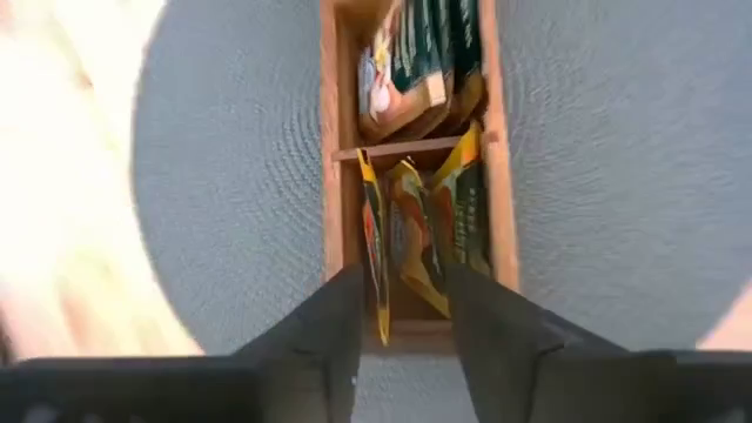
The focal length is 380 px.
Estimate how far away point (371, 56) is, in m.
0.183
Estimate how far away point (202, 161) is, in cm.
24.5
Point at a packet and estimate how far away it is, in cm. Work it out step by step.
Location: (421, 270)
Edge pixels: (398, 163), (427, 301)
Span in pixels = √((427 − 398)² + (301 − 163)²) = 141 px
Actual span ≈ 5.9 cm
Depth = focal length × actual span / span in pixels = 380 × 5.9 / 141 = 15.9 cm
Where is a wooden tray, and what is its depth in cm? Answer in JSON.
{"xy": [421, 330], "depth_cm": 14.3}
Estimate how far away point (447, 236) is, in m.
0.149
